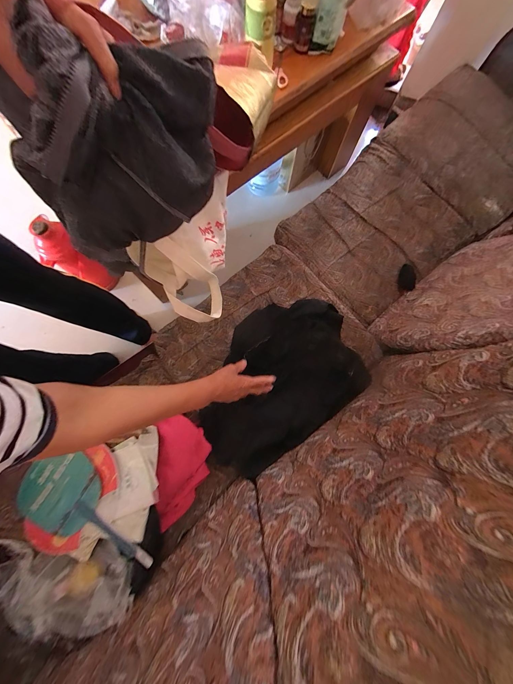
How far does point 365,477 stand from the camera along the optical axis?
0.39 m

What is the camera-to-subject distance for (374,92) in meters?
1.25

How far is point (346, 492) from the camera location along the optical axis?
0.39 meters

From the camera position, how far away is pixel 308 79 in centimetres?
72.6

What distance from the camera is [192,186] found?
0.28 meters

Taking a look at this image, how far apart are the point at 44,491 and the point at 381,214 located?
3.866 feet

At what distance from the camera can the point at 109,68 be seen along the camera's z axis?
21.2cm

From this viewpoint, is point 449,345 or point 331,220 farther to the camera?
point 331,220

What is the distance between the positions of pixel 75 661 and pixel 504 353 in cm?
83.5

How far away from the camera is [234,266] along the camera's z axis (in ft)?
3.70

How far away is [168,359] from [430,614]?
2.147ft

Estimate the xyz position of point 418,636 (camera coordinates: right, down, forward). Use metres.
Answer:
(0.129, 0.234, 0.203)

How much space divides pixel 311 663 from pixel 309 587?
0.06 meters

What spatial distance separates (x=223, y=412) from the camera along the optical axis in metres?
0.64

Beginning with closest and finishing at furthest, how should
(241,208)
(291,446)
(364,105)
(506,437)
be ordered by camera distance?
(506,437) → (291,446) → (241,208) → (364,105)

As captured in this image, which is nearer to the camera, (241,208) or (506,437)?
(506,437)

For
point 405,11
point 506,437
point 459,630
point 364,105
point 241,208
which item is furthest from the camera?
point 364,105

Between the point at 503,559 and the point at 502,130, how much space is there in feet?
3.97

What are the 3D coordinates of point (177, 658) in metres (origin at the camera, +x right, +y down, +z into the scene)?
(-0.095, 0.380, 0.300)

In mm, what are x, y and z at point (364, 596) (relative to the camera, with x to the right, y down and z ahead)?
(99, 233, 233)

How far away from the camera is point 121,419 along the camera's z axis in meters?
0.33

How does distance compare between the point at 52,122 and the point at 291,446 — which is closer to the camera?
the point at 52,122

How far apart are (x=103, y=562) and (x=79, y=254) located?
86.4 centimetres
